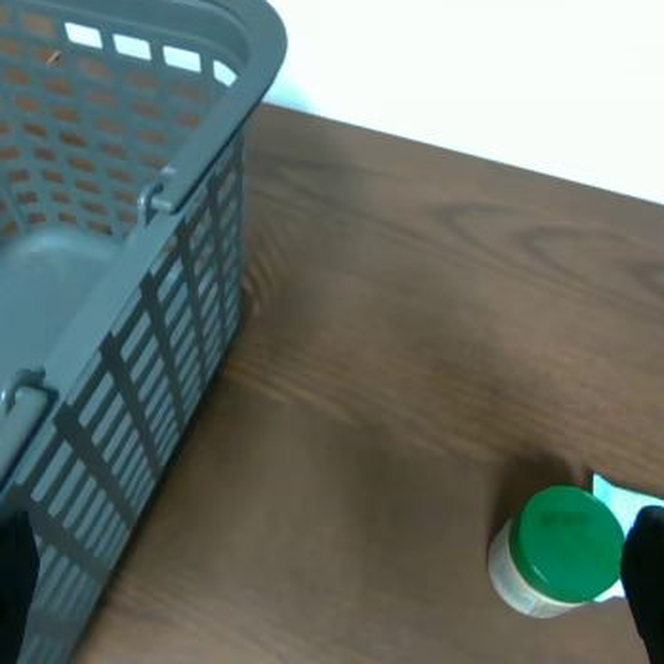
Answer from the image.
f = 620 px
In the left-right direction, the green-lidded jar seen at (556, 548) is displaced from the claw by 14.0 cm to the right.
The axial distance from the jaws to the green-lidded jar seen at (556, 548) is 20.4 cm.
